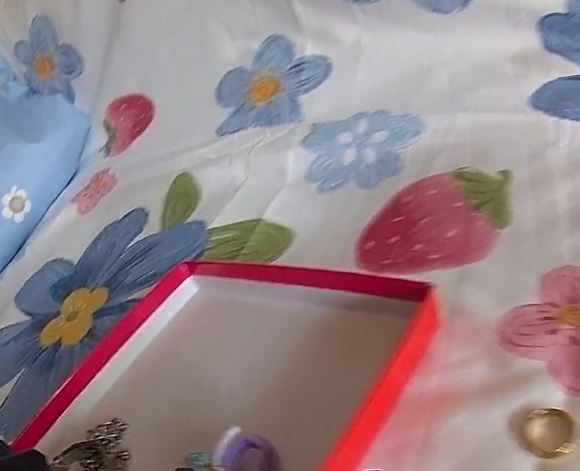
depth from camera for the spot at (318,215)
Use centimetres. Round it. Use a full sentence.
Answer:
From the viewpoint of this photo, the spot at (318,215) is 39 centimetres away.
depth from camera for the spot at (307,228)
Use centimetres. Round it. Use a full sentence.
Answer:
From the viewpoint of this photo, the spot at (307,228) is 39 centimetres away.
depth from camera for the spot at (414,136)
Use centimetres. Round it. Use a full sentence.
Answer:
From the viewpoint of this photo, the spot at (414,136) is 39 centimetres away.
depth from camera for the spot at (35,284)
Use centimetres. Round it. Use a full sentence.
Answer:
From the viewpoint of this photo, the spot at (35,284) is 49 centimetres away.
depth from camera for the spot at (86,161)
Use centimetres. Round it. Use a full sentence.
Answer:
From the viewpoint of this photo, the spot at (86,161) is 70 centimetres away.
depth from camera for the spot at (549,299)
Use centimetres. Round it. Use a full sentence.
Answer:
From the viewpoint of this photo, the spot at (549,299) is 22 centimetres away.
